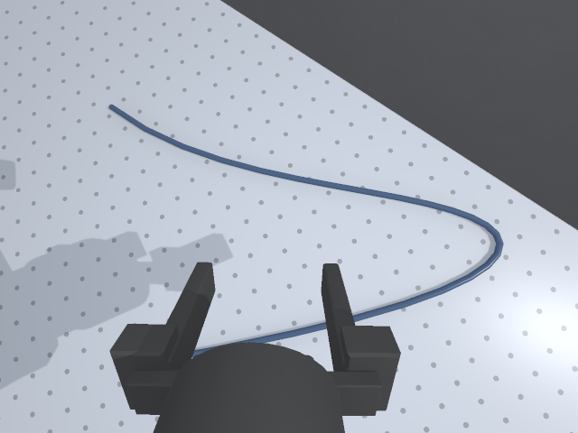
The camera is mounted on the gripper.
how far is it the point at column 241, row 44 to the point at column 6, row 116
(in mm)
Best guess: 247 millimeters.
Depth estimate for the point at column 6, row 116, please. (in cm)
Depth: 28.9 centimeters.
